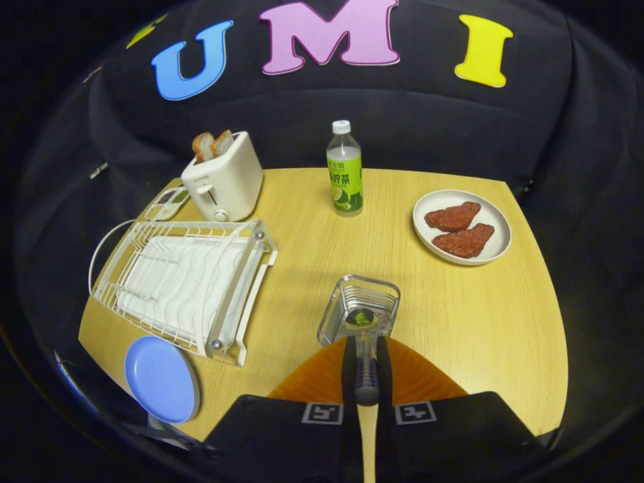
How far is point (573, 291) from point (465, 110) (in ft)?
2.339

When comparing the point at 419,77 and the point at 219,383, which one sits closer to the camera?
the point at 219,383

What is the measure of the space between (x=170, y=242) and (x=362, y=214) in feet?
1.536

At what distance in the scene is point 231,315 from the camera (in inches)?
14.45

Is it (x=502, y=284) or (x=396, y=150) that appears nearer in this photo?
(x=502, y=284)

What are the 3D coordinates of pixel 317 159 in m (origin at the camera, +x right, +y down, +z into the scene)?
(-0.022, -0.294, 0.719)

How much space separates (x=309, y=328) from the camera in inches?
13.47

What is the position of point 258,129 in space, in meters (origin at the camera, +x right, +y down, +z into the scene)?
(-0.210, -0.389, 0.652)

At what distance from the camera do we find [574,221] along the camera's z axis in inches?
16.26

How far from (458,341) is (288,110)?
28.89 inches

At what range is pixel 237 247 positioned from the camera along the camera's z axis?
18.24 inches

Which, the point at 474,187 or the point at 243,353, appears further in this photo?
the point at 474,187

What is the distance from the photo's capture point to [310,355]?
31.1 centimetres

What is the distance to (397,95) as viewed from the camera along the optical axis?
498 mm

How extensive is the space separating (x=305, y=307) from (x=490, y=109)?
0.738m

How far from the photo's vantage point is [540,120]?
1.340 ft

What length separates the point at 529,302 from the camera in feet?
0.927
